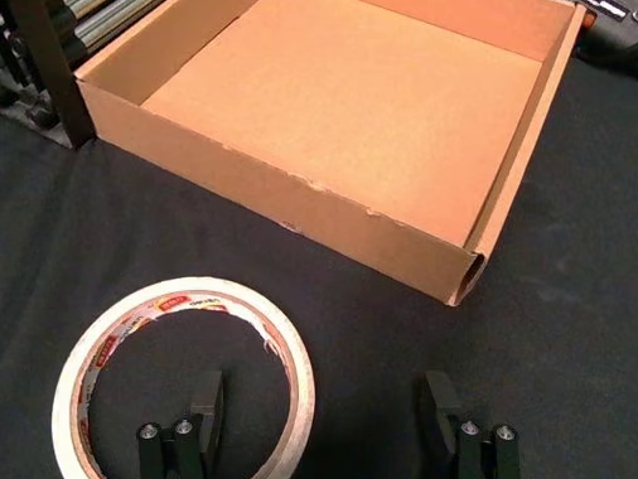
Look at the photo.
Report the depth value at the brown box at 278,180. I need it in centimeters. About 20.6cm
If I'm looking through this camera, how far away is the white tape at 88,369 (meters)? About 0.181m
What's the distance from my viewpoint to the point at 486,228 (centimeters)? About 18.7cm
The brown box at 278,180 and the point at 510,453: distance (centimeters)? About 12.8cm
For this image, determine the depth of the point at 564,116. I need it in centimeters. About 28.6cm
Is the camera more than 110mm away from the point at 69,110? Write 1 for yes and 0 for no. 1
